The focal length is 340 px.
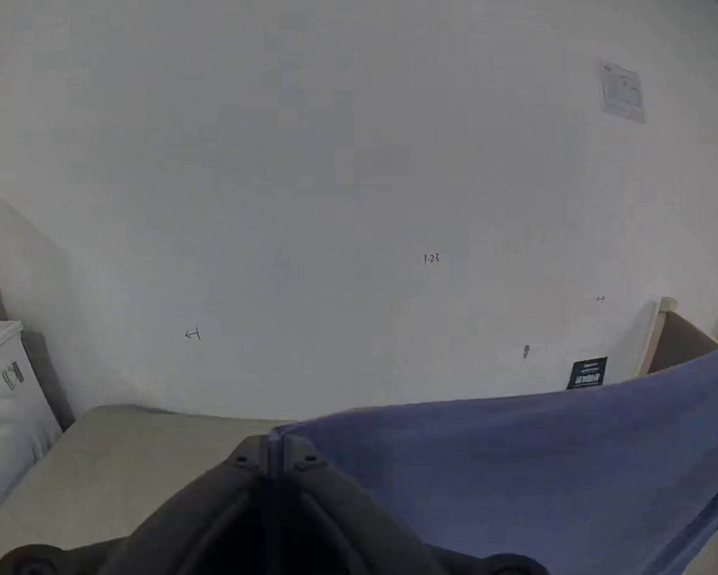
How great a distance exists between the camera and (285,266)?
0.805 m

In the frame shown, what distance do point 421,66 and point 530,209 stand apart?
440mm

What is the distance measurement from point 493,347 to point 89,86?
4.379 feet

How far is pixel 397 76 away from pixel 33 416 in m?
1.447

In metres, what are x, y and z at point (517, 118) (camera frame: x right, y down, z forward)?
(0.420, -0.415, 0.739)

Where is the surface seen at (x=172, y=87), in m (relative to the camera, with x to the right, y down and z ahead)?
(-0.417, -0.495, 0.631)

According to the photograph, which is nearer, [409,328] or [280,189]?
[280,189]

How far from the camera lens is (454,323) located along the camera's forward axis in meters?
0.896

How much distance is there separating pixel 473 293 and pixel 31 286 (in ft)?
4.498

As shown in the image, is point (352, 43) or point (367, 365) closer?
point (352, 43)

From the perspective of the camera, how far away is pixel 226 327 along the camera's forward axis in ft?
2.764

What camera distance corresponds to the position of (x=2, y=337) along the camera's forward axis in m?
0.585

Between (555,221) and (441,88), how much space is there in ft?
1.484

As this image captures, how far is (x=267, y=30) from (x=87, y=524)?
1.215 metres

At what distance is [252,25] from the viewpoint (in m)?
0.607

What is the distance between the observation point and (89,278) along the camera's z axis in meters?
0.756

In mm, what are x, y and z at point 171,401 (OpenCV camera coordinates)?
(-583, 369, 908)

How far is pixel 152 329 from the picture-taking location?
825mm

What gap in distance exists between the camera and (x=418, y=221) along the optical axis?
0.801 meters

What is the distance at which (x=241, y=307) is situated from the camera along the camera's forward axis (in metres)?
0.828

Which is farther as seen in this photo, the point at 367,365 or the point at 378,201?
the point at 367,365
